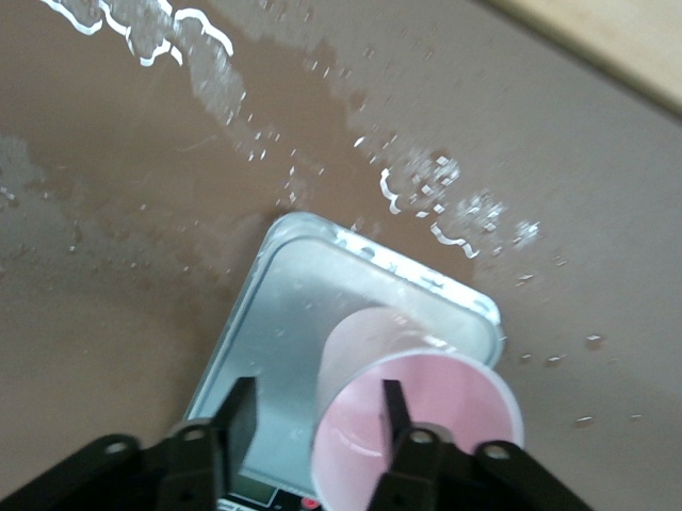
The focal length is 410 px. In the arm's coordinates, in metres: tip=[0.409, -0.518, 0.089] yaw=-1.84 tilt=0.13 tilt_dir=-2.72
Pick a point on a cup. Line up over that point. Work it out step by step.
Cup: at (455, 393)
Going straight down, the gripper lands at: (318, 416)
Error right in the picture ≈ 0.063 m
Error up in the picture ≈ -0.003 m
Picture right, in the arm's axes = (cos(yaw), sin(yaw)) = (cos(-1.84), sin(-1.84)) = (-0.266, -0.964)
Picture up, in the arm's axes = (-sin(yaw), cos(yaw)) = (0.964, -0.266)
Move = error right * picture right + error up * picture up = 0.063 * (-0.266, -0.964) + (-0.003) * (0.964, -0.266) = (-0.020, -0.060) m
Goal = tip + move = (0.409, -0.518) + (-0.020, -0.060) = (0.389, -0.578) m
Distance to move = sqrt((-0.020)^2 + (-0.060)^2) = 0.063 m
Lined up before the move (within 0.02 m)? 0.063 >= 0.02, so no
